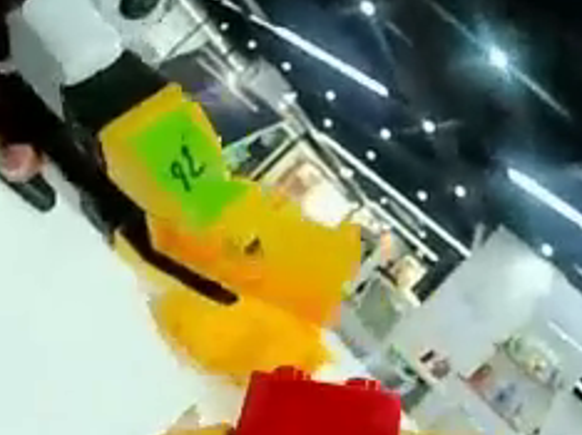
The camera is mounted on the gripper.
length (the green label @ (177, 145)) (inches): 1.1
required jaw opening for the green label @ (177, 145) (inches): 0.7
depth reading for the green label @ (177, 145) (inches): 5.2
